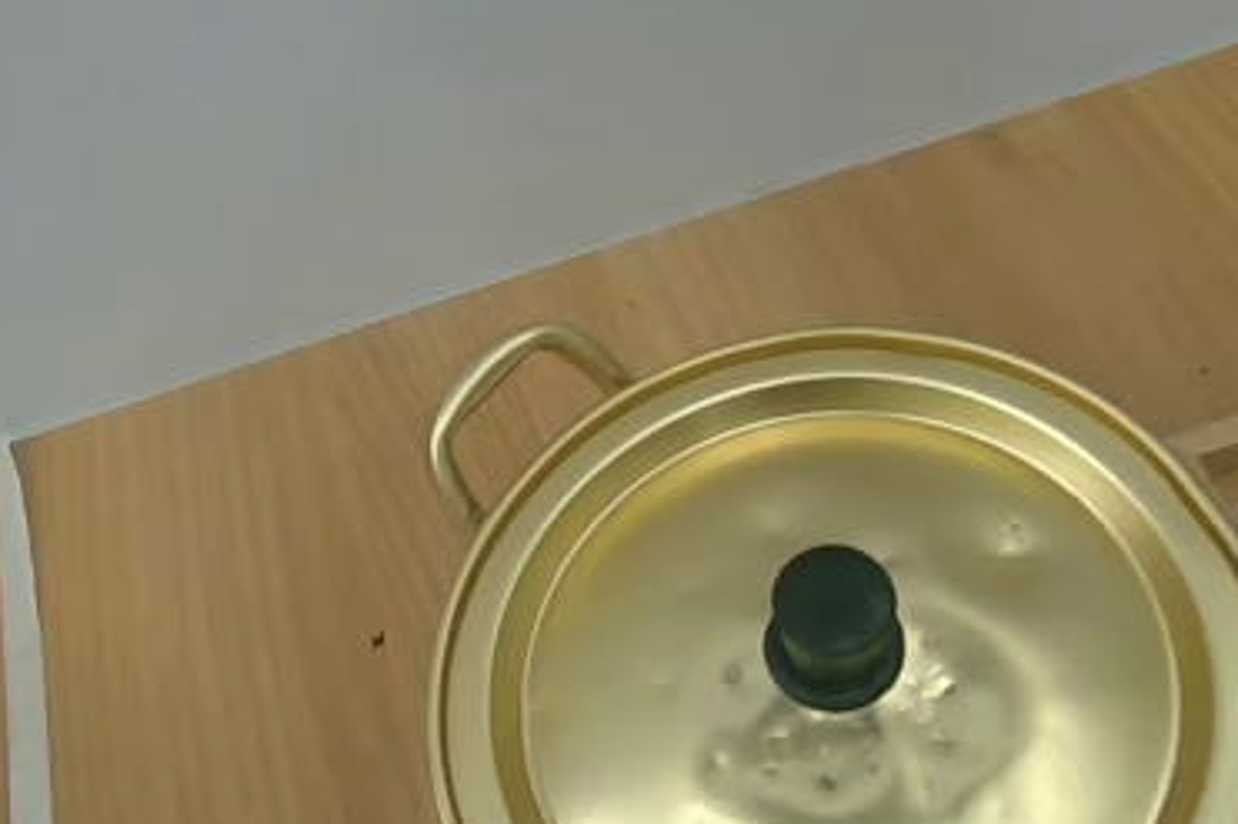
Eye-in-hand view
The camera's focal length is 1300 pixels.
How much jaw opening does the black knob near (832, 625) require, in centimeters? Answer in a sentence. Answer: It measures about 2.6 centimeters.
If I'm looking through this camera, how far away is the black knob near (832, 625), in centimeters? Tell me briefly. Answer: Roughly 23.9 centimeters from the viewpoint.
